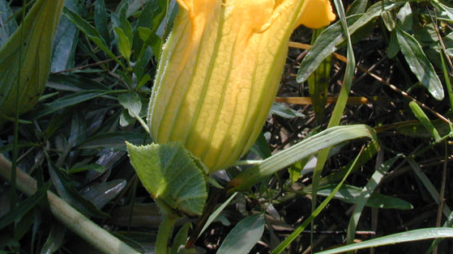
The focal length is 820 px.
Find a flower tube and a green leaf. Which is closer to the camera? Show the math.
Flower tube: pixel (235, 31), depth ~ 29.0 cm
Green leaf: pixel (299, 154), depth ~ 32.0 cm
Compare the depths: 29.0 < 32.0
Closer to the camera: flower tube
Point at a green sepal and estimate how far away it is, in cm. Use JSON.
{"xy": [171, 175], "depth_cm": 29.2}
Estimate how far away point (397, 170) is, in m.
0.412
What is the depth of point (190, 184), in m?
0.291
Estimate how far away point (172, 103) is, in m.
0.300
